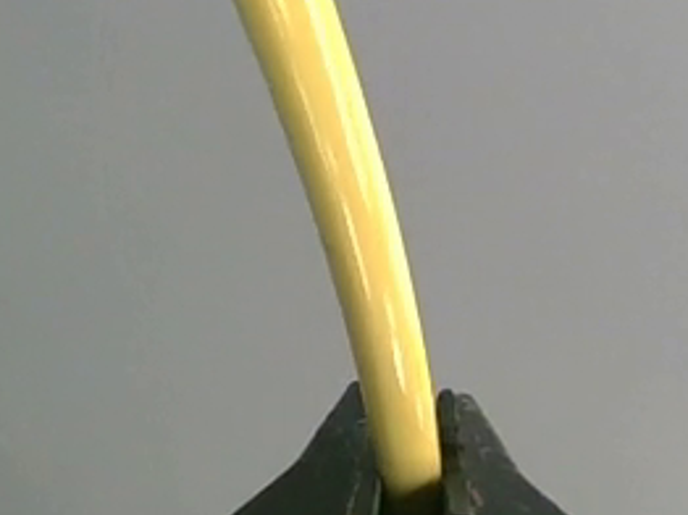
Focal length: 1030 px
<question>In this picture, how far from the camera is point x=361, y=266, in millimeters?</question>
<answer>Approx. 96 mm</answer>
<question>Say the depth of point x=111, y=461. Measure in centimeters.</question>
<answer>Approx. 70.9 cm</answer>
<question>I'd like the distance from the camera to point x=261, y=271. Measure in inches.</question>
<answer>Approx. 27.0 in</answer>
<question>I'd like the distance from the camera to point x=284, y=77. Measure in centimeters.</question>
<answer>Approx. 8.6 cm</answer>
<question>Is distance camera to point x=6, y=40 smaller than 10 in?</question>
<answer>No</answer>
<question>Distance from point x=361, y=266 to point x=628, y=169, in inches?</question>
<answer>Approx. 22.4 in</answer>
